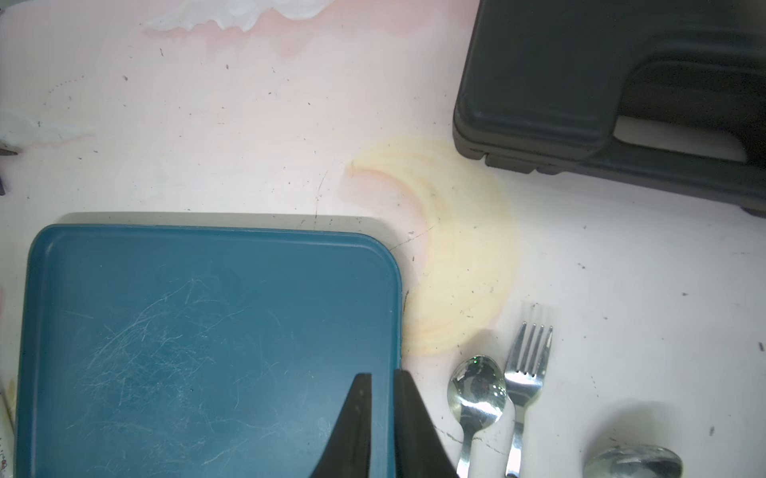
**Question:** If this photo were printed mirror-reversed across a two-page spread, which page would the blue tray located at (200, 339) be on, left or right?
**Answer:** right

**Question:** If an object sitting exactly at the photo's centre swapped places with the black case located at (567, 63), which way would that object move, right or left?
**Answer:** right

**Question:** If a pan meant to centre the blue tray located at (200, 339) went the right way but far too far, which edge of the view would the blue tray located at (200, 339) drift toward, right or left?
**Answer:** right

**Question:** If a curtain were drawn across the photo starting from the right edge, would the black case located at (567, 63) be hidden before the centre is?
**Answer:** yes

